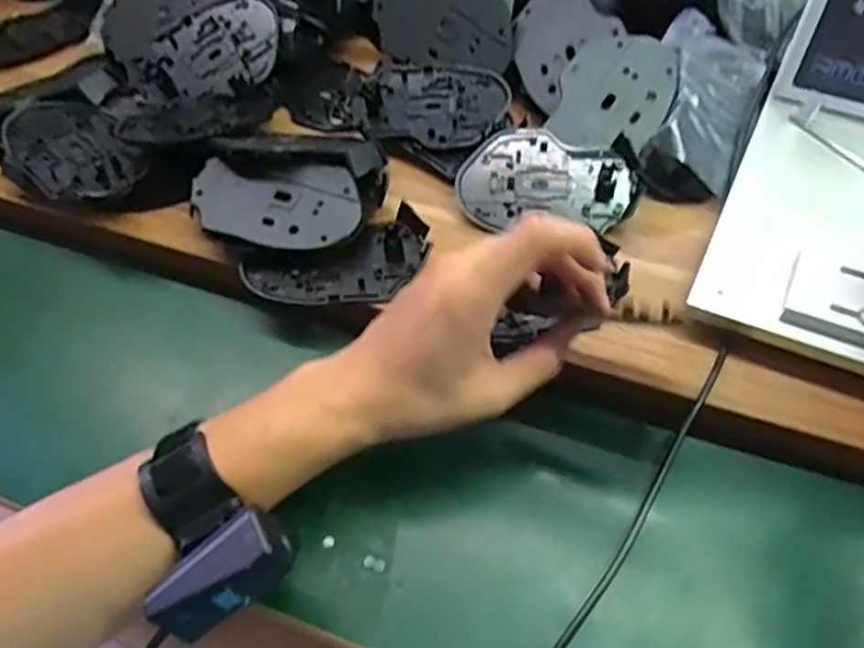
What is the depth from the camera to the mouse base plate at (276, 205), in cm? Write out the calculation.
Edge pixels: (190, 200), (362, 210)
Physical size across the line of sight ≈ 10.9 cm
Size in the image = √((362 − 190)² + (210 − 200)²) = 172 px
Focal length ≈ 670 px
Depth = focal length × physical size / size in the image = 670 × 10.9 / 172 = 42.5 cm
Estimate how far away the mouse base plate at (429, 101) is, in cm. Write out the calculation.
Edge pixels: (365, 102), (510, 107)
Physical size across the line of sight ≈ 10.3 cm
Size in the image = √((510 − 365)² + (107 − 102)²) = 145 px
Depth = focal length × physical size / size in the image = 670 × 10.3 / 145 = 47.6 cm
